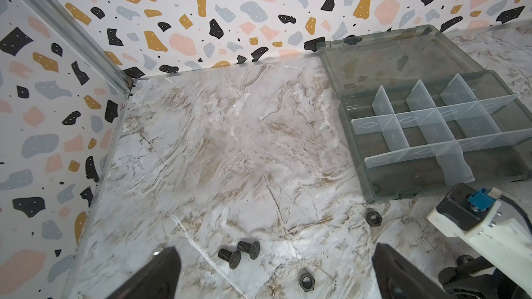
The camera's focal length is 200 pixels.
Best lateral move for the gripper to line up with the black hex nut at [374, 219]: right.
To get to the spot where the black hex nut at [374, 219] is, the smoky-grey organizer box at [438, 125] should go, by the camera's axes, 119 mm to the left, 146 mm down and 16 mm back.
